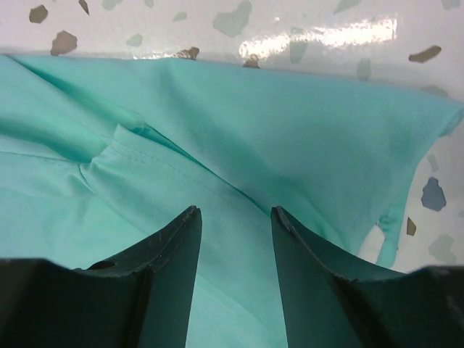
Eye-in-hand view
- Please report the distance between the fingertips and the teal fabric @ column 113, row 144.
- 0.08 metres
